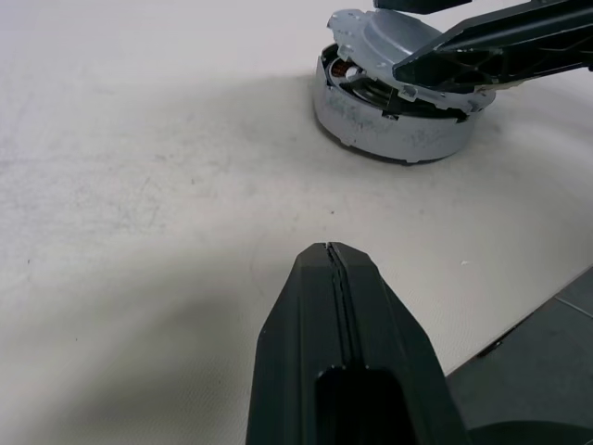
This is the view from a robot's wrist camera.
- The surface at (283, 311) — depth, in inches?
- It's about 3 in away.
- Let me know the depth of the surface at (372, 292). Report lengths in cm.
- Looks like 7 cm.
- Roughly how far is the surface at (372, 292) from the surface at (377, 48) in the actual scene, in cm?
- My estimate is 15 cm.
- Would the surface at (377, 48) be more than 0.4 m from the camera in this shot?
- No.
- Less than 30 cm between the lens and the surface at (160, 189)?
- Yes.
